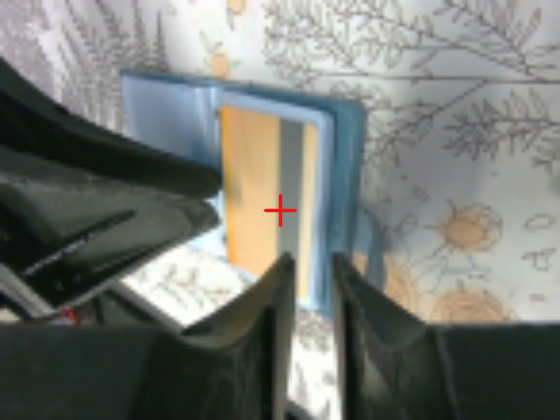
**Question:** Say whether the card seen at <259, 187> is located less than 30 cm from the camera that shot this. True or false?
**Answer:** True.

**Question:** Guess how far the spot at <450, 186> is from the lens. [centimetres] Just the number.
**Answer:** 12.8

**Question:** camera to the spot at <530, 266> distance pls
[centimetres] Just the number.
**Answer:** 11.8

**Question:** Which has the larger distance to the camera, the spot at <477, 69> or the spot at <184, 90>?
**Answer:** spot at <184, 90>

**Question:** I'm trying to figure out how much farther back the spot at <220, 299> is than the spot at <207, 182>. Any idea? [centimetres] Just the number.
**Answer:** 5.7

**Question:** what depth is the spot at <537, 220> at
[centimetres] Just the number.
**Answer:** 11.2

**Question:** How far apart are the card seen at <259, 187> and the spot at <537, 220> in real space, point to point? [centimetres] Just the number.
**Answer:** 11.2

